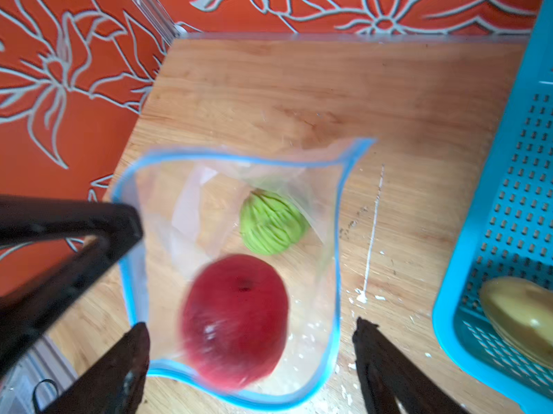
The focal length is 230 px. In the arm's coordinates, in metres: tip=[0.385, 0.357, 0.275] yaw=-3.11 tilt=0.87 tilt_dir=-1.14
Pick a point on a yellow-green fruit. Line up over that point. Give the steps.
Yellow-green fruit: at (272, 223)
Where the gripper would land: (268, 323)
Gap right in the image ≈ -0.050 m
Gap up in the image ≈ 0.084 m
Image right, in the arm's axes = (cos(yaw), sin(yaw)) = (cos(-3.11), sin(-3.11)) = (-1.000, -0.032)
Image up, in the arm's axes = (-sin(yaw), cos(yaw)) = (0.032, -1.000)
Move = gap right × image right + gap up × image up = -0.050 × (-1.000, -0.032) + 0.084 × (0.032, -1.000) = (0.053, -0.082) m
New position = tip + move = (0.385, 0.357) + (0.053, -0.082) = (0.438, 0.275) m
Length of the move = √(0.053² + (-0.082)²) = 0.098 m
Lined up before the move (within 0.02 m)? 0.098 ≥ 0.02, so no
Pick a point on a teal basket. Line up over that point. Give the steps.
Teal basket: at (526, 232)
Where the gripper would land: (268, 323)
Gap right in the image ≈ 0.217 m
Gap up in the image ≈ 0.064 m
Image right, in the arm's axes = (cos(yaw), sin(yaw)) = (cos(-3.11), sin(-3.11)) = (-1.000, -0.032)
Image up, in the arm's axes = (-sin(yaw), cos(yaw)) = (0.032, -1.000)
Move = gap right × image right + gap up × image up = 0.217 × (-1.000, -0.032) + 0.064 × (0.032, -1.000) = (-0.215, -0.071) m
New position = tip + move = (0.385, 0.357) + (-0.215, -0.071) = (0.170, 0.286) m
Length of the move = √((-0.215)² + (-0.071)²) = 0.226 m
Lined up before the move (within 0.02 m)? 0.226 ≥ 0.02, so no
